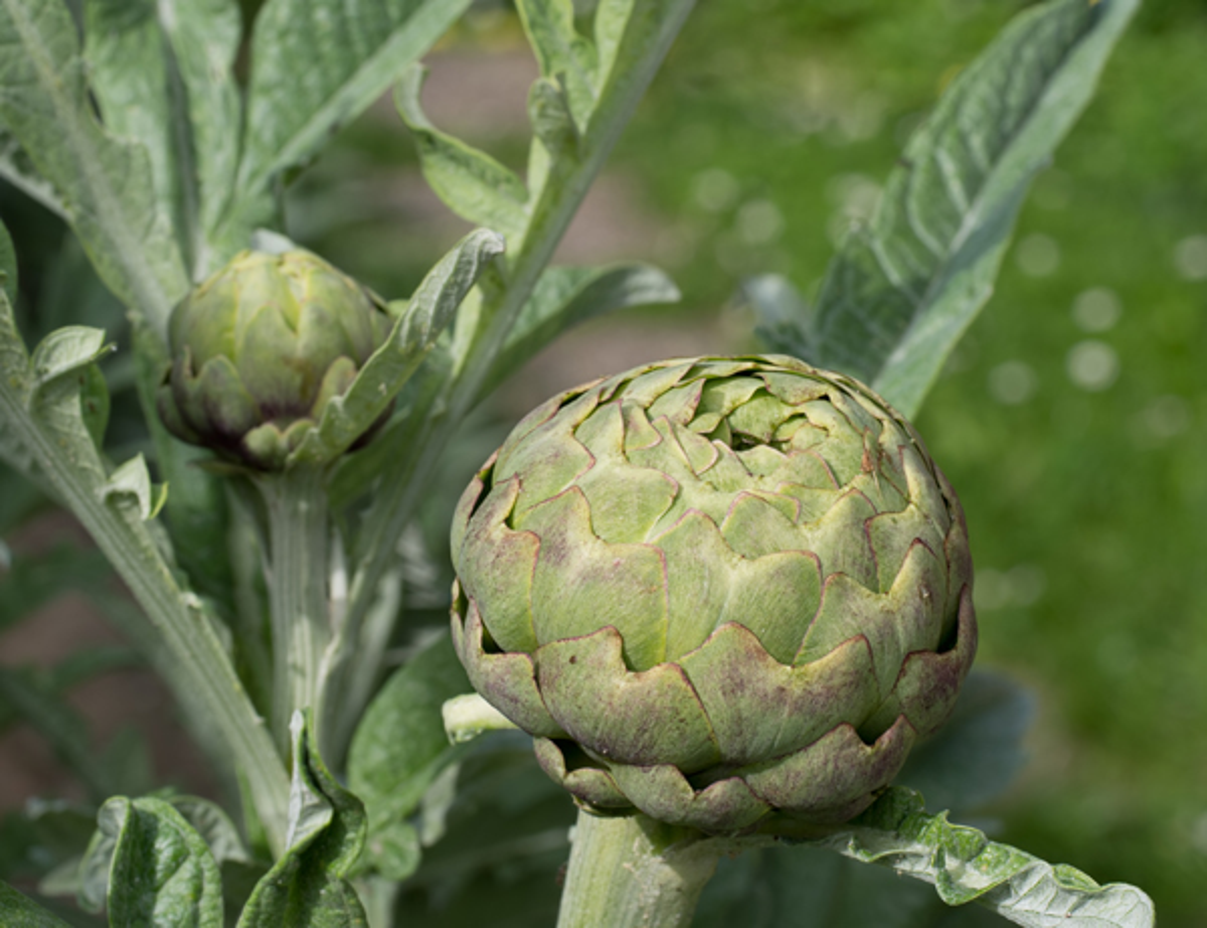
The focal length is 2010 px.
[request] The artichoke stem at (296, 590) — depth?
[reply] 468 mm.
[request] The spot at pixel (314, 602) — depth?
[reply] 468 mm.
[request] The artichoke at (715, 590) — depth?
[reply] 384 mm.
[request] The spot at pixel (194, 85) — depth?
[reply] 534 mm.
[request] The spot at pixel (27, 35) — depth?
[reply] 457 mm.
